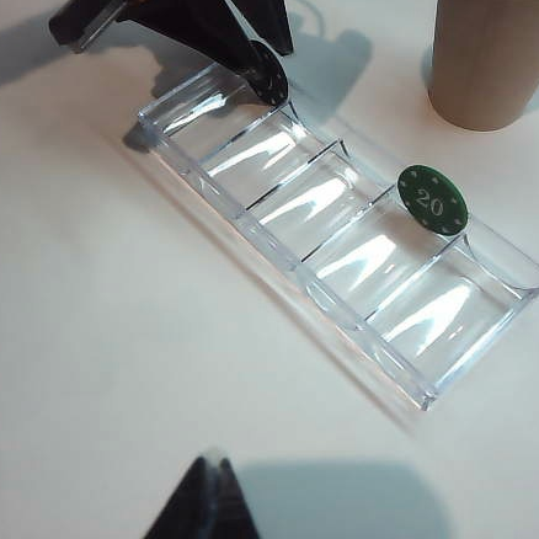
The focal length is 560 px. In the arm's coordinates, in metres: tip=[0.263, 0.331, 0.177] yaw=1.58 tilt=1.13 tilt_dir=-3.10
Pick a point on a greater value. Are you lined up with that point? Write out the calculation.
Greater value: at (268, 71)
Spot straight below the gripper: below the image
Gap right in the image ≈ -0.001 m
Gap up in the image ≈ 0.222 m
Image right, in the arm's axes = (cos(yaw), sin(yaw)) = (cos(1.58), sin(1.58)) = (-0.009, 1.000)
Image up, in the arm's axes = (-sin(yaw), cos(yaw)) = (-1.000, -0.009)
Move = gap right · image right + gap up · image up = -0.001 · (-0.009, 1.000) + 0.222 · (-1.000, -0.009) = (-0.222, -0.003) m
New position = tip + move = (0.263, 0.331) + (-0.222, -0.003) = (0.041, 0.328) m
Distance to move = √((-0.222)² + (-0.003)²) = 0.222 m
Lined up (within 0.02 m)? 0.222 ≥ 0.02, so no
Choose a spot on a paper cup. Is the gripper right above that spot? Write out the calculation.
Paper cup: at (516, 41)
Spot straight below the gripper: below the image
Gap right in the image ≈ 0.113 m
Gap up in the image ≈ 0.195 m
Image right, in the arm's axes = (cos(yaw), sin(yaw)) = (cos(1.58), sin(1.58)) = (-0.009, 1.000)
Image up, in the arm's axes = (-sin(yaw), cos(yaw)) = (-1.000, -0.009)
Move = gap right · image right + gap up · image up = 0.113 · (-0.009, 1.000) + 0.195 · (-1.000, -0.009) = (-0.196, 0.111) m
New position = tip + move = (0.263, 0.331) + (-0.196, 0.111) = (0.067, 0.442) m
Distance to move = √((-0.196)² + 0.111²) = 0.225 m
Lined up (within 0.02 m)? 0.225 ≥ 0.02, so no
